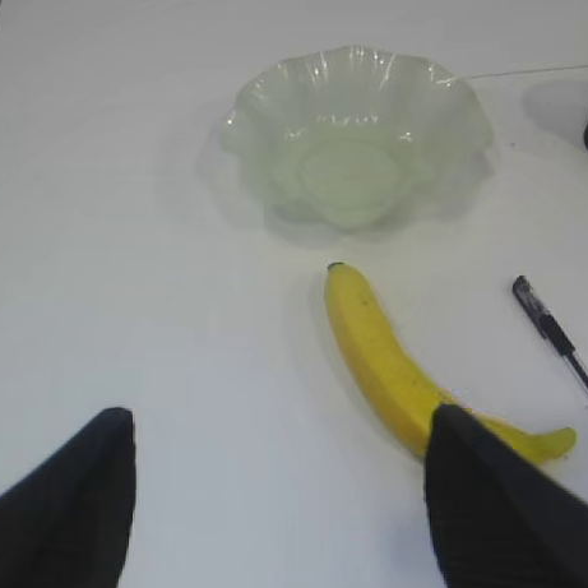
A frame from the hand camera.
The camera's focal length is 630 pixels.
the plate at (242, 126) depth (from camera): 55.1 cm.
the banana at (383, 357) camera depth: 39.7 cm.
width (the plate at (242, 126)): 20.6 cm.
